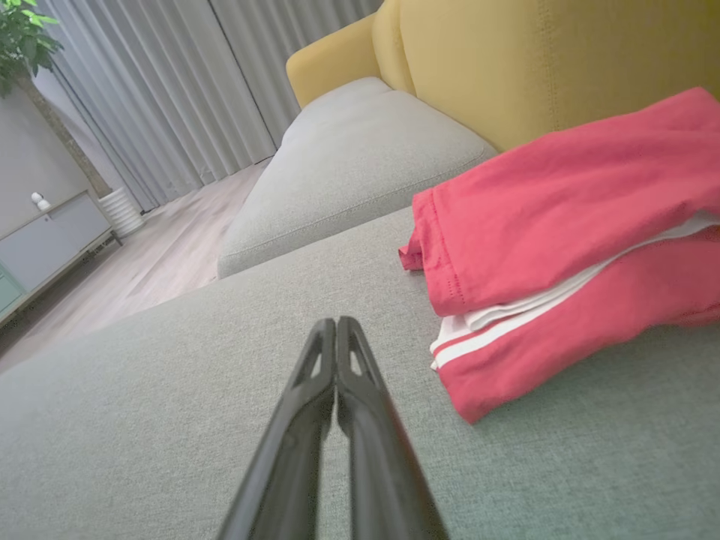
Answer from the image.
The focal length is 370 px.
The garment at column 602, row 241 has a depth from the camera of 0.179 m.
The surface at column 308, row 192 has a depth from the camera of 0.720 m.
Relative to the camera, the surface at column 448, row 201 sits at a depth of 0.290 m.
Of the surface at column 241, row 88 and the surface at column 592, row 212, the shallower in depth is the surface at column 592, row 212.
Of the surface at column 516, row 123 and the surface at column 139, row 124, the more remote from the camera is the surface at column 139, row 124.
The real-world distance between the garment at column 602, row 241 and the surface at column 448, row 201 is approximately 0.126 m.
